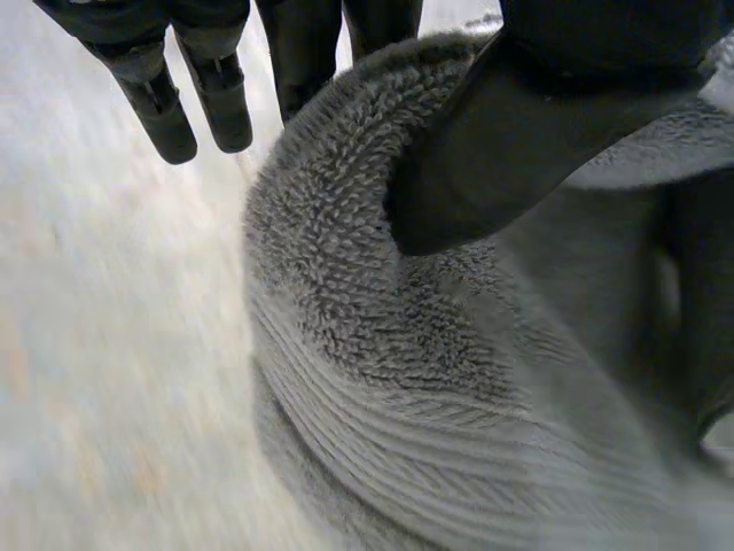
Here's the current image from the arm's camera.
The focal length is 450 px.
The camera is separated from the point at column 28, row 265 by 55 cm.
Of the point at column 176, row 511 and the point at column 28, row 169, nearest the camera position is the point at column 176, row 511.
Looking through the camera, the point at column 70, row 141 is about 62 cm away.
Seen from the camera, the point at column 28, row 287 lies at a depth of 54 cm.
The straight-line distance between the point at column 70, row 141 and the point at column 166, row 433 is 42 cm.
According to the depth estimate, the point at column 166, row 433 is 53 cm from the camera.
